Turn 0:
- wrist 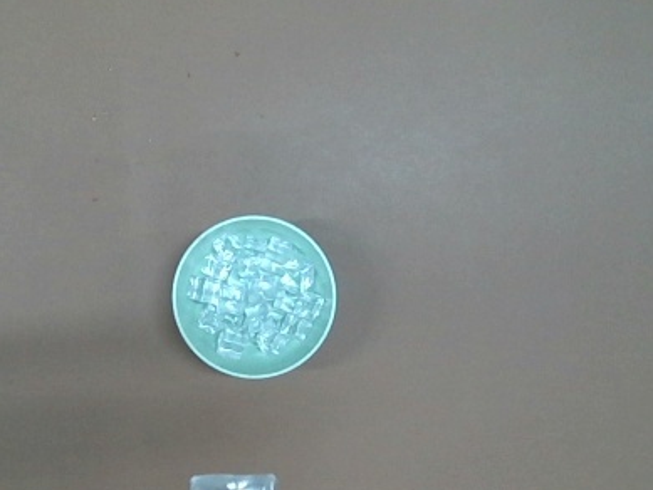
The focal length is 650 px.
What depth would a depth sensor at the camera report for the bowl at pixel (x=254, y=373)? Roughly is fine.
approx. 538 mm
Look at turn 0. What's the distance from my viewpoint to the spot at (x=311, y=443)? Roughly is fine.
approx. 588 mm
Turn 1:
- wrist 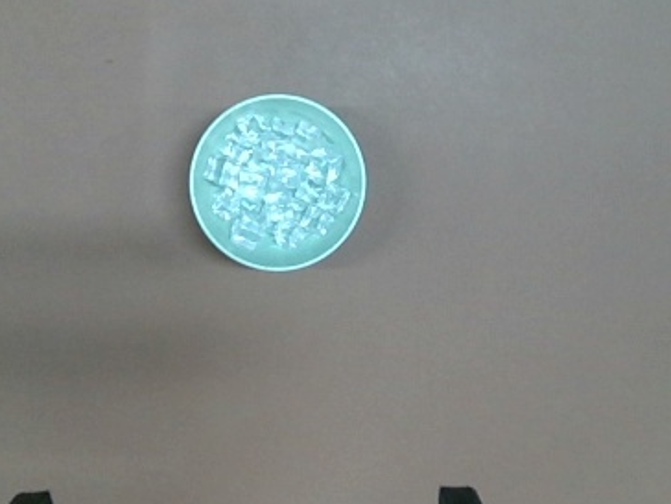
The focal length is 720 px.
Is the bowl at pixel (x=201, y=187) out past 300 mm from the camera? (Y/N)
Y
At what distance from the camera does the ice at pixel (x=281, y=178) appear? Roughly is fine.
approx. 571 mm
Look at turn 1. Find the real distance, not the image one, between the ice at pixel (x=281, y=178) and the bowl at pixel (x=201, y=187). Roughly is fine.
approx. 64 mm
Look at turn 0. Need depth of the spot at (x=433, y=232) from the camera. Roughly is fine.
approx. 591 mm
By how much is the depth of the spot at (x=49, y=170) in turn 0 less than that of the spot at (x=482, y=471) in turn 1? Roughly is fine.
94 mm
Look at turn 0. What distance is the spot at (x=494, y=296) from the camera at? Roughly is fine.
approx. 597 mm
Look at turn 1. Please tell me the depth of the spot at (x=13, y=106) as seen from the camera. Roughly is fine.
approx. 561 mm
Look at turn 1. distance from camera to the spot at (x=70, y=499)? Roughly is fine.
approx. 622 mm
